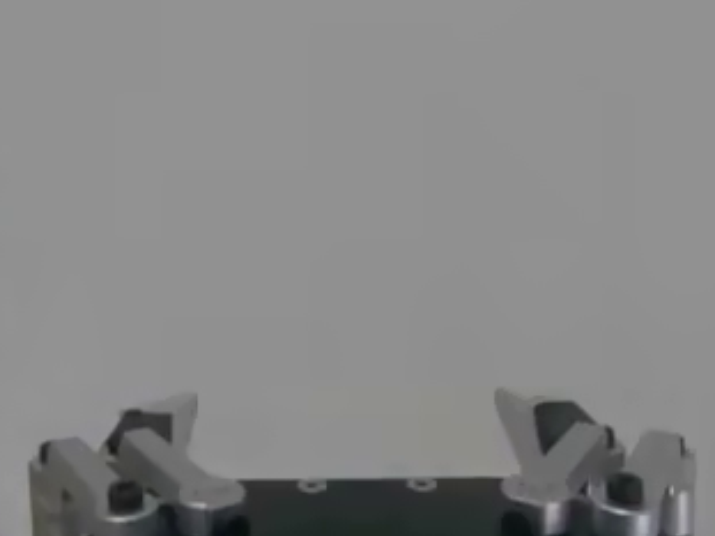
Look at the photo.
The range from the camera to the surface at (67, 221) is 69.4 cm.
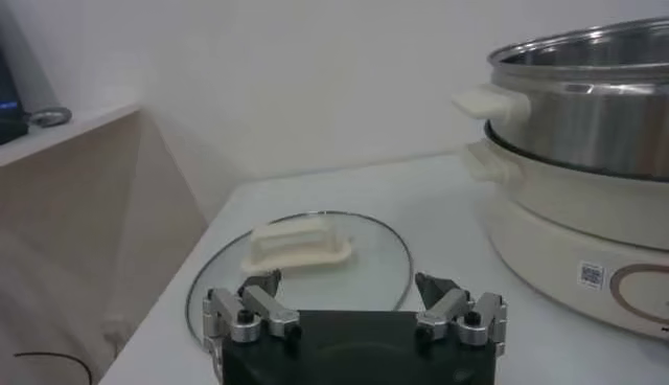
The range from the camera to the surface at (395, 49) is 62.5 cm.
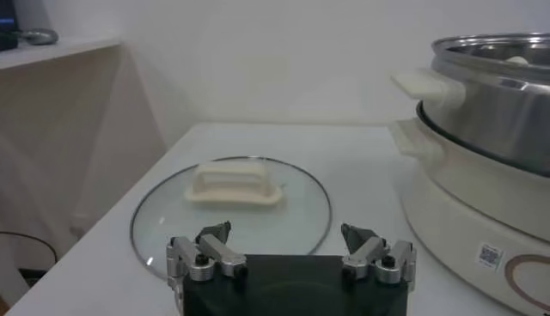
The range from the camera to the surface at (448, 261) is 29.0 cm.
